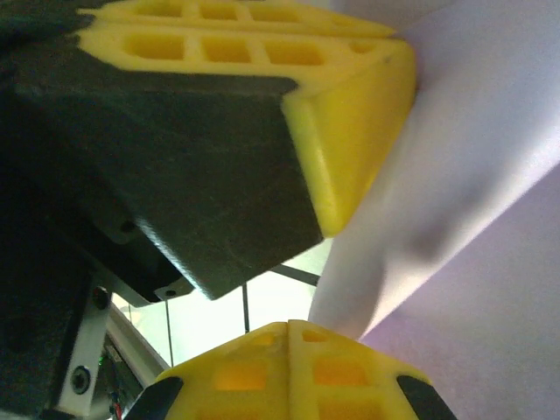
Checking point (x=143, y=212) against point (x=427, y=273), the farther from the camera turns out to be point (x=427, y=273).
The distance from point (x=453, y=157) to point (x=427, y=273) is 2.7 centimeters.
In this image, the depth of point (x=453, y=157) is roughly 7.2 centimeters.
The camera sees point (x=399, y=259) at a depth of 8.0 centimeters.
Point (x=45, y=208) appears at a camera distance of 6.2 centimeters.
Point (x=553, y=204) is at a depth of 6.1 centimeters.
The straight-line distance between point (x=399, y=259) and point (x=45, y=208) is 7.3 centimeters.
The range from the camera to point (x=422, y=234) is 7.7 centimeters.
